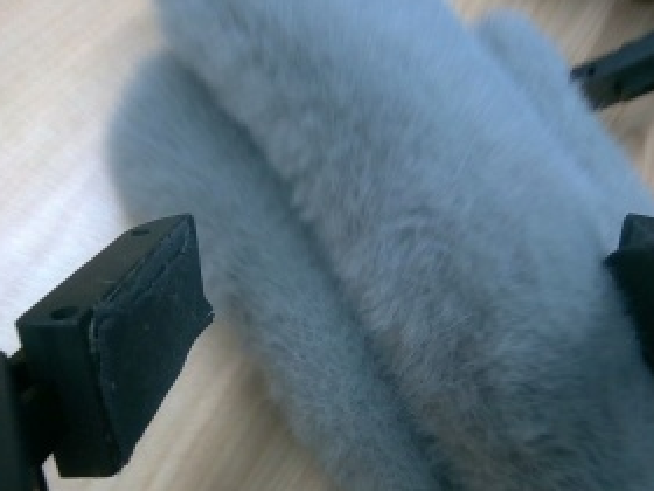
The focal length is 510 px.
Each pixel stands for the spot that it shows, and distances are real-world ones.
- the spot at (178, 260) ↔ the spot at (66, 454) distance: 0.03 m.
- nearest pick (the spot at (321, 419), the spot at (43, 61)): The spot at (321, 419).
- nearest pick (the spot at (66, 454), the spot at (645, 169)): The spot at (66, 454).
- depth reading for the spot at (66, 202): 0.14 m.
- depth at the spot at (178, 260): 0.09 m.
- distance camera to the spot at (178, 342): 0.09 m.
